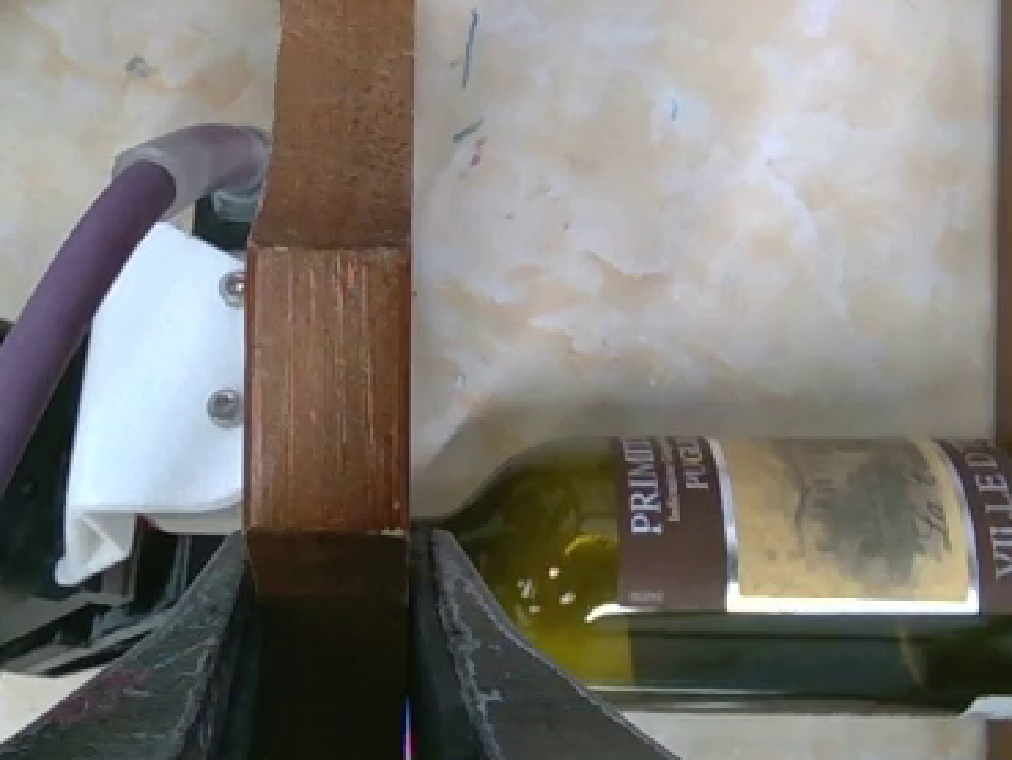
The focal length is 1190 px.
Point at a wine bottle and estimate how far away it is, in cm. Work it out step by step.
Location: (777, 574)
Edges: (848, 708), (853, 442)
Span in pixels = √((853 - 848)² + (708 - 442)²) = 266 px
Real span ≈ 6.7 cm
Distance from the camera = focal length × real span / span in pixels = 1190 × 6.7 / 266 = 30.0 cm
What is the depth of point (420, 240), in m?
0.370
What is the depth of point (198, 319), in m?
0.181
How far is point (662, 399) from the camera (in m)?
0.372
